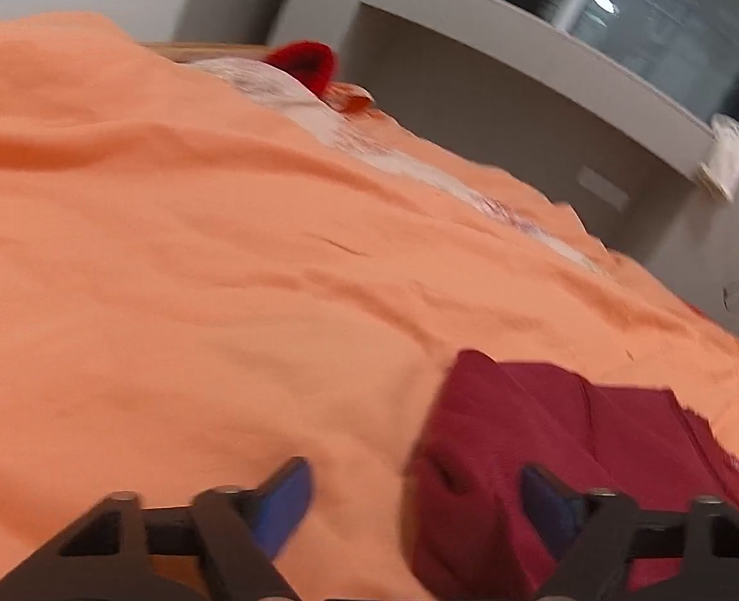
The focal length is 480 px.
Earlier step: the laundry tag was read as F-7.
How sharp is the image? Somewhat soft and blurry
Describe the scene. A two-fingered gripper with blue pads hovers over a wide, wrinkled orange cloth with a pale patterned strip across it. Maroon fabric lies near the gripper, and a small red item sits at the far edge. Behind are grey and white surfaces and dark glass at the upper right.
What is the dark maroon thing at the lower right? It is a piece of folded or bunched maroon fabric, possibly a garment.
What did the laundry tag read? The laundry tag read F-7.
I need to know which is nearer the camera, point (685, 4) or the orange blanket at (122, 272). the orange blanket at (122, 272)
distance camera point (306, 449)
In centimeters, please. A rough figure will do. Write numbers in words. seventeen centimetres
